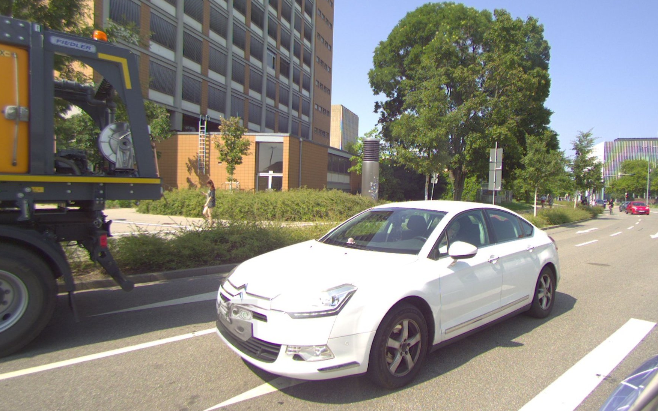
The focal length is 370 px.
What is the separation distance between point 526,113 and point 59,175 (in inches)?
1322

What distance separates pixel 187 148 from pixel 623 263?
25794mm

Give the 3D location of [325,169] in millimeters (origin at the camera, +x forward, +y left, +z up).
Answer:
(30601, 256, 2874)

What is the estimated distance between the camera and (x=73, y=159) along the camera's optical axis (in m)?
5.52

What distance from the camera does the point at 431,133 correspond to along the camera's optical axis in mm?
12568

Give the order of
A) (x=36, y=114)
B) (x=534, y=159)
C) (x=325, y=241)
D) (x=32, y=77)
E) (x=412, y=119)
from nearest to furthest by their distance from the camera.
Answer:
(x=325, y=241)
(x=32, y=77)
(x=36, y=114)
(x=412, y=119)
(x=534, y=159)

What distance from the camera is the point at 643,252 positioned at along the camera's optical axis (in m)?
10.6

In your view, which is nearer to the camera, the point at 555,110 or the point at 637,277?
the point at 637,277

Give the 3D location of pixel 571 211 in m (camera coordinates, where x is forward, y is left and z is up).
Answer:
(24.65, -16.18, -0.37)

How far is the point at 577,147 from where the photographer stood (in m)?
29.8

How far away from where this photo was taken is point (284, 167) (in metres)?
25.3

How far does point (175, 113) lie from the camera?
31.3m

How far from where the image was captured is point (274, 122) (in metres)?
47.0

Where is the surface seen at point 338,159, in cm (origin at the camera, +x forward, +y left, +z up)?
(3362, -87, 402)

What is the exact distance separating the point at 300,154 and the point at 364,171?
7.51 m

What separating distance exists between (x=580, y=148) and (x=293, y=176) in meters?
23.2

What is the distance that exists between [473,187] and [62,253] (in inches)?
2752

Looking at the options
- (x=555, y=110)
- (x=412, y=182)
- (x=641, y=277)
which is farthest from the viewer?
(x=412, y=182)

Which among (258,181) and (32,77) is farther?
(258,181)

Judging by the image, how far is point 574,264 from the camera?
27.8 ft

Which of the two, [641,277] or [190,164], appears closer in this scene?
[641,277]

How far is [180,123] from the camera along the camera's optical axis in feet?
104

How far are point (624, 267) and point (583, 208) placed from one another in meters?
23.6
